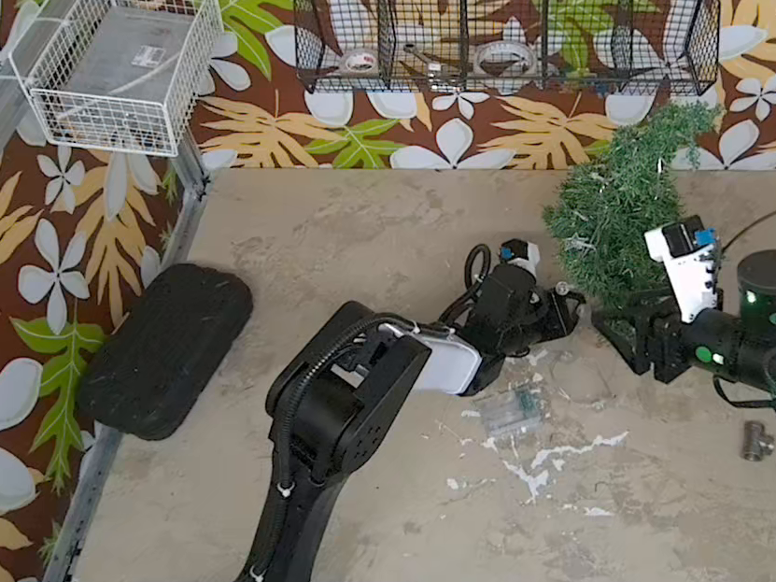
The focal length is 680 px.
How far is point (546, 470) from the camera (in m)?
0.90
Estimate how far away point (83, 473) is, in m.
0.94
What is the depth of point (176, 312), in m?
0.98
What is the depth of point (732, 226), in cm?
117.1
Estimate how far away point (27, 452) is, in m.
0.82
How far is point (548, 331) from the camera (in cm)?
92.3
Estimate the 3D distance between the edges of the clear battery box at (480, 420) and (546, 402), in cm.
9.4
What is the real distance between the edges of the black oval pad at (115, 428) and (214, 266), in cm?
24.9
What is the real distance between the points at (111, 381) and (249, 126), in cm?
48.4
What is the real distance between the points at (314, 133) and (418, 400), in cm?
72.9
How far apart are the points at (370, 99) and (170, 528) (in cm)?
70.0
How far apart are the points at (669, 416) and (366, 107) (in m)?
0.69
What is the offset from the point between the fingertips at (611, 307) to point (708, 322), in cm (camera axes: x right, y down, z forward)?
7.0, 0.4, -10.0
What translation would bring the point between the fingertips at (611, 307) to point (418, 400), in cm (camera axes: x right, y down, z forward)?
-19.2, 7.2, -11.2
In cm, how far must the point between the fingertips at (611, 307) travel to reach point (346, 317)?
27.7
